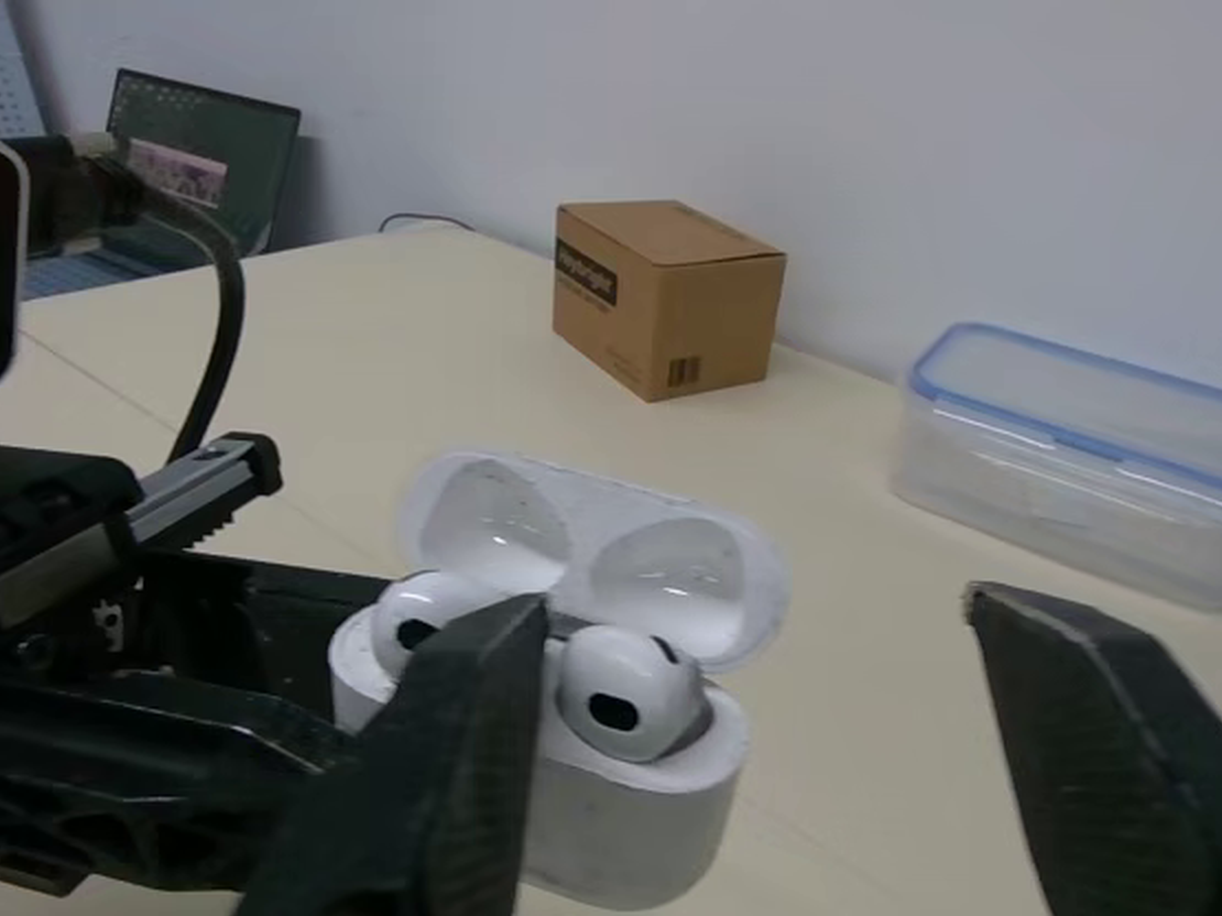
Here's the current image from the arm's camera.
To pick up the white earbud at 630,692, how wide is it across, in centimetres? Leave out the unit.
1.6
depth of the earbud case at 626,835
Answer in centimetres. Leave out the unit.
9.7
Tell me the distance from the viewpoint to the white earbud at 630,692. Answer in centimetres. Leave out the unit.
9.3
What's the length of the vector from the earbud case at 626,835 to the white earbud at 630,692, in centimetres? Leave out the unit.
1.8
